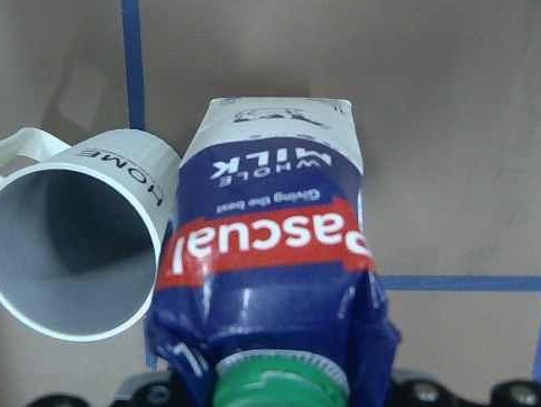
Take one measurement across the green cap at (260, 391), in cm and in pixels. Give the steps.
Physical span ≈ 3.1 cm
Edges: (214, 391), (345, 391)
Apparent span = 345 − 214 = 131 px
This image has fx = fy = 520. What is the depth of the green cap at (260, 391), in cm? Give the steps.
Depth = focal length × physical span ÷ apparent span = 520 × 3.1 ÷ 131 = 12.3 cm
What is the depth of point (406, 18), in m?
0.281
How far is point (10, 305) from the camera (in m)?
0.235
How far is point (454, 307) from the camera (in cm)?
31.7
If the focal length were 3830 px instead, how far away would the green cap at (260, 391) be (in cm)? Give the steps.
Depth = focal length × physical span ÷ apparent span = 3830 × 3.1 ÷ 131 = 90.6 cm
